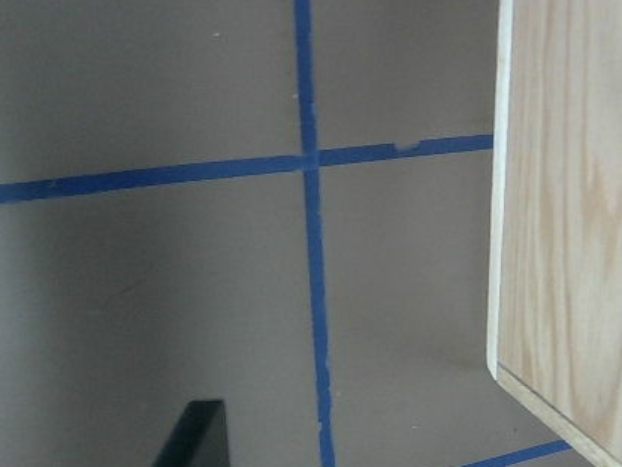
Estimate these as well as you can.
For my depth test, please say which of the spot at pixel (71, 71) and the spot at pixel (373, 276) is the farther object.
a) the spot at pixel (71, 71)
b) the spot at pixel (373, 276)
b
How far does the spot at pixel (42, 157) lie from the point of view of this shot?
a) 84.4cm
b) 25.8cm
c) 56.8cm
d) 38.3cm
d
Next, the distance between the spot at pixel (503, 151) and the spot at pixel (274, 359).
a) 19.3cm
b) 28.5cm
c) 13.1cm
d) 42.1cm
a
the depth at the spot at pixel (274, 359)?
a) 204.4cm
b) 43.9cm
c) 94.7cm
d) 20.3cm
b
